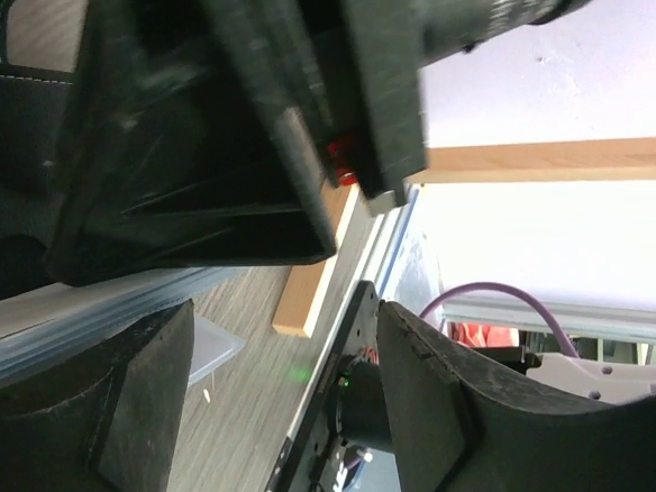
1. What distance is the spot at pixel [649, 10] from the camera at?
404 millimetres.
2. What distance is the spot at pixel [16, 16] from the camera at?
144 millimetres.
3. What distance is the spot at pixel [356, 279] from the camera at?
422 millimetres.
